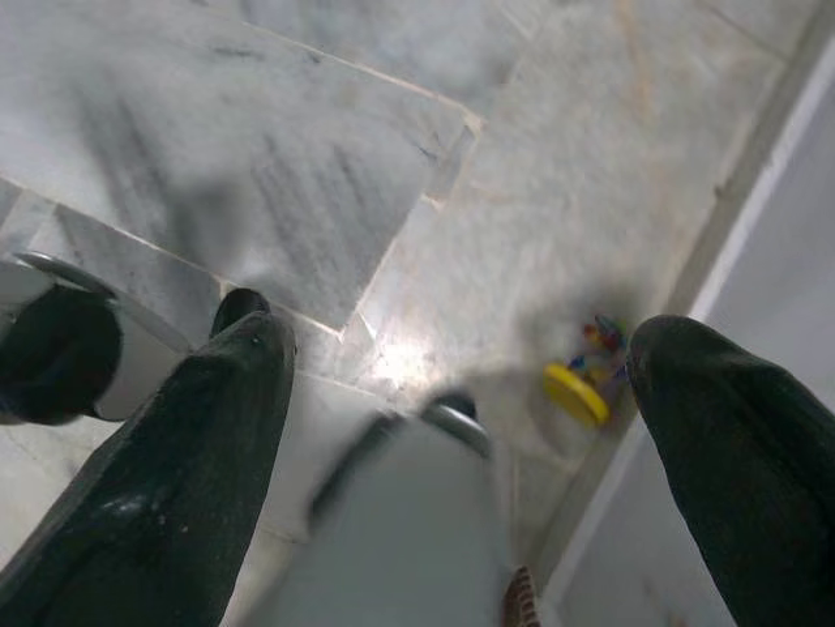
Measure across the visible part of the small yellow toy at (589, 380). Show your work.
Physical size ≈ 10.5 cm
Edges: (563, 409), (625, 343)
Size in pixels = sqrt((625 - 563)^2 + (409 - 343)^2) = 91 px
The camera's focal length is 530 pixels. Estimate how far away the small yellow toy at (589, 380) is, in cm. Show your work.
Depth = focal length * physical size / size in pixels = 530 * 10.5 / 91 = 61.2 cm
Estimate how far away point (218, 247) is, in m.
0.660
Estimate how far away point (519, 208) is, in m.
0.634
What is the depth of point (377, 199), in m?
0.648
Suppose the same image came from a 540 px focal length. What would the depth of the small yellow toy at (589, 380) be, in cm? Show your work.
Depth = focal length * physical size / size in pixels = 540 * 10.5 / 91 = 62.3 cm
